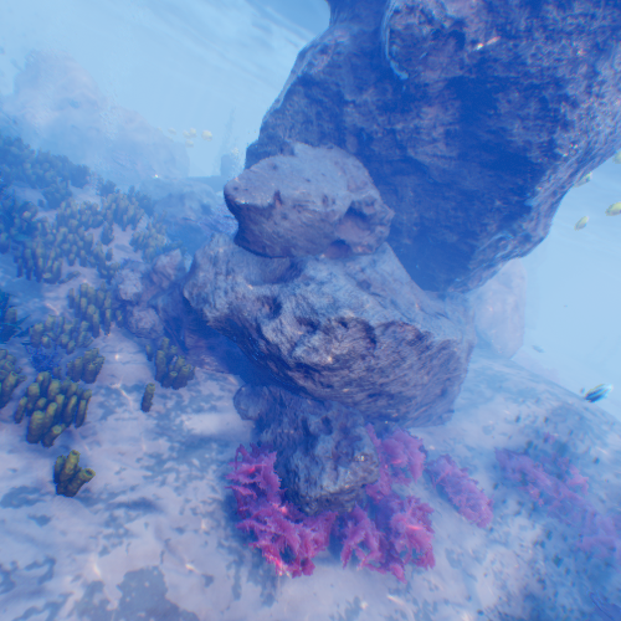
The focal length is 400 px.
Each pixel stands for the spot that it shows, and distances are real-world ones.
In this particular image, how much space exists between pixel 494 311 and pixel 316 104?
1366 cm

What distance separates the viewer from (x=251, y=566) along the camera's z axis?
17.1 ft

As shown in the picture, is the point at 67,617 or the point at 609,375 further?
the point at 609,375

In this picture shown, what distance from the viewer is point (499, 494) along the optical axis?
10.2 m

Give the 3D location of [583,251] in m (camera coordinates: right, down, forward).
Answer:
(37.80, -7.91, 59.70)

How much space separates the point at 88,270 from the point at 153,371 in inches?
136

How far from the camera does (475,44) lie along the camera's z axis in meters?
7.49

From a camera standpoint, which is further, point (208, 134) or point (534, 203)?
point (208, 134)

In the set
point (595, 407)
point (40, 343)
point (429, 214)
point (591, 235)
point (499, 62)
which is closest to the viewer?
point (40, 343)

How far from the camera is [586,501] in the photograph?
10.0 m

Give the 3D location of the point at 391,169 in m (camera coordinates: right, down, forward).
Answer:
(1.78, -3.11, 9.36)

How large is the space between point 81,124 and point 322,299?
21447 mm

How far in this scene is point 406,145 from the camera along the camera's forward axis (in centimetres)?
881

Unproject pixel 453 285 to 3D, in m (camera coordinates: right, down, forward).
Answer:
(3.82, -0.64, 11.17)

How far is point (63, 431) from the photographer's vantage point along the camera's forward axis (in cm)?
572

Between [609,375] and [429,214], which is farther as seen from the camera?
[609,375]

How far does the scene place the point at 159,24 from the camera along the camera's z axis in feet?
136

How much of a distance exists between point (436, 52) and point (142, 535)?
8.86 meters

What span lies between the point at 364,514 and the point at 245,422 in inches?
109

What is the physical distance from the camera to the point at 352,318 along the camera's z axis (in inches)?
259

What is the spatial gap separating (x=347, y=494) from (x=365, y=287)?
12.9 feet

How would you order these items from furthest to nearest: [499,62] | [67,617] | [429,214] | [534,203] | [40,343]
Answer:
[429,214], [534,203], [499,62], [40,343], [67,617]

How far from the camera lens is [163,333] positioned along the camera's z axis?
8.79 metres
